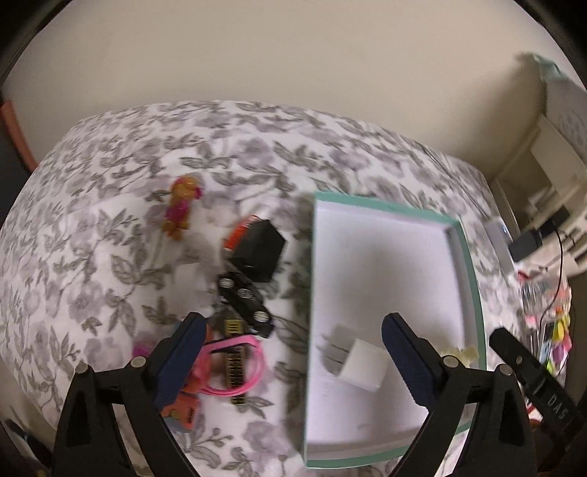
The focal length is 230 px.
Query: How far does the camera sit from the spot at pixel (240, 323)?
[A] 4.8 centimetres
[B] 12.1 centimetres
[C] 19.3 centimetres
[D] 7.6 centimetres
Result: C
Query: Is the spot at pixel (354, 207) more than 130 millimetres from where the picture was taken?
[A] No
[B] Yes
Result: B
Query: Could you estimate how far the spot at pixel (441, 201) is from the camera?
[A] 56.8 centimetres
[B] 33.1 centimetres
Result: B
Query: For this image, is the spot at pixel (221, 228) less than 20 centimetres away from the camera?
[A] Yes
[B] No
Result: B
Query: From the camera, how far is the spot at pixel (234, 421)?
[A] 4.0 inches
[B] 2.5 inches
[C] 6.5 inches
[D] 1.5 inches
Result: C
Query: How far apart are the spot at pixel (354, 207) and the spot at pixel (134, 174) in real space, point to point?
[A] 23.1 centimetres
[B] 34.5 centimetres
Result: B
